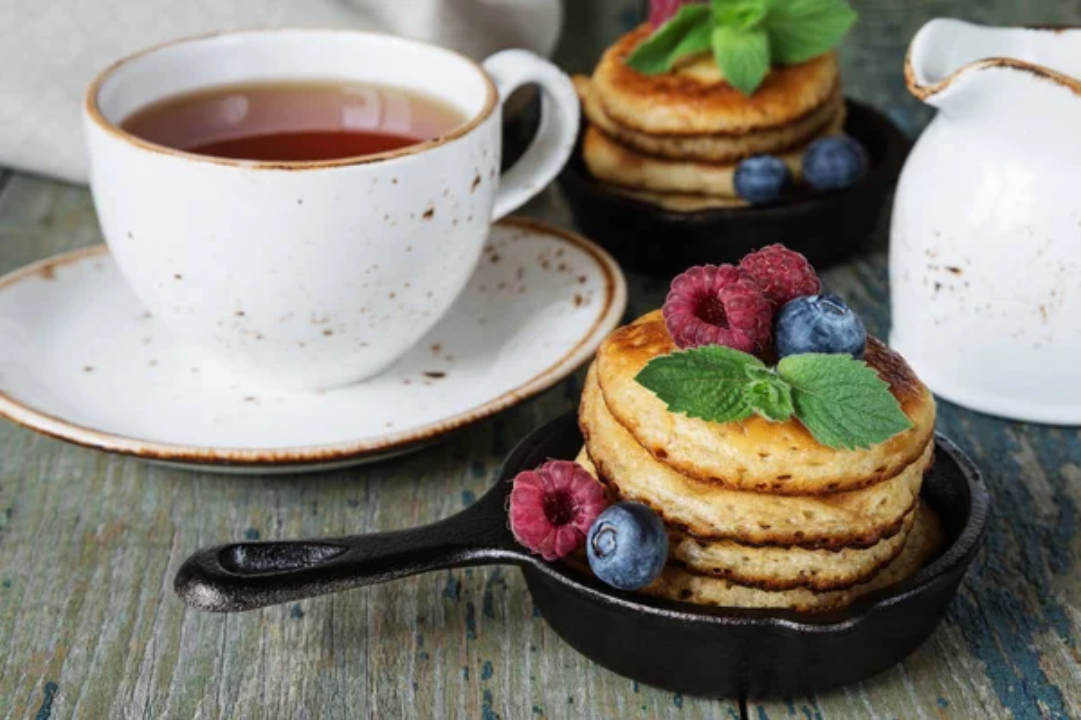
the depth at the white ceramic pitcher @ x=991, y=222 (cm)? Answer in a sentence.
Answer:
The camera sees the white ceramic pitcher @ x=991, y=222 at a depth of 50.0 cm.
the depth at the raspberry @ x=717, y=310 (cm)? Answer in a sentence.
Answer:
The camera sees the raspberry @ x=717, y=310 at a depth of 41.7 cm.
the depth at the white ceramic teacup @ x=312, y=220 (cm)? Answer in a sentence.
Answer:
The camera sees the white ceramic teacup @ x=312, y=220 at a depth of 47.2 cm.
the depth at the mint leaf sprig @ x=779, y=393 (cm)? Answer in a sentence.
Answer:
The camera sees the mint leaf sprig @ x=779, y=393 at a depth of 39.6 cm.
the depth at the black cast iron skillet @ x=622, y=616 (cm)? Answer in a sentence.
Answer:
The camera sees the black cast iron skillet @ x=622, y=616 at a depth of 39.9 cm.
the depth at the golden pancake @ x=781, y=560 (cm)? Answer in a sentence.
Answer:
The camera sees the golden pancake @ x=781, y=560 at a depth of 40.1 cm.
